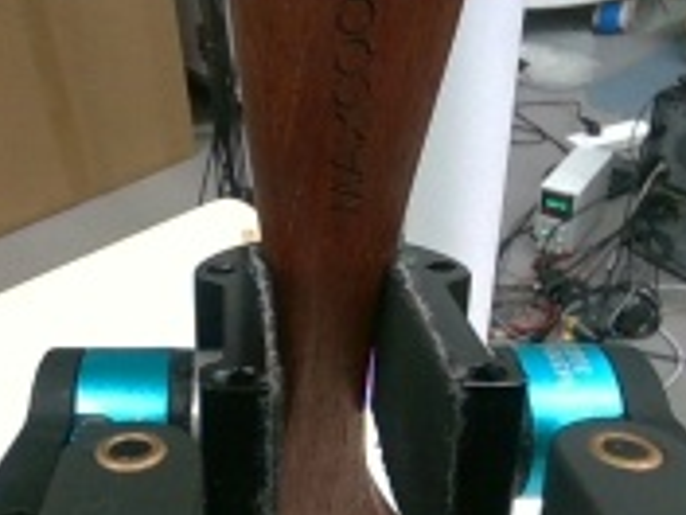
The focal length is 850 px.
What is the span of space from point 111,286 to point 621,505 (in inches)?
26.63

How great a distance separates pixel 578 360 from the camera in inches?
3.52

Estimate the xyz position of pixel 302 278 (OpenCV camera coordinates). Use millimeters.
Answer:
(-5, 2, 94)

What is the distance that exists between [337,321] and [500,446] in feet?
0.084

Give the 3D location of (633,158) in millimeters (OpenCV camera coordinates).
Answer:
(594, -205, 1857)

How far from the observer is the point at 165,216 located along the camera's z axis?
6.519 feet

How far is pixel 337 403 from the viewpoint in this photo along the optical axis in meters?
0.106

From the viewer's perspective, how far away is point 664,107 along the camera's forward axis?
5.185ft

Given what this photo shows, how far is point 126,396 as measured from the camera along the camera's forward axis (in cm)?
8.3

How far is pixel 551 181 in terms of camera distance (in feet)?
5.664

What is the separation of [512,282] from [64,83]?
1.078 m

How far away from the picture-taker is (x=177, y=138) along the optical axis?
218.6cm

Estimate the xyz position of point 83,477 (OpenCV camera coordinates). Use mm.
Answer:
(-20, 17, 62)

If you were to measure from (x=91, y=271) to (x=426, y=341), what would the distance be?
68.2 cm

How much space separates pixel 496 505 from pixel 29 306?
667mm

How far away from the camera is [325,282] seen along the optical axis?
0.309 ft

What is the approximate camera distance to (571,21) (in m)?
2.727

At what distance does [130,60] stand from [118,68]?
3.5cm
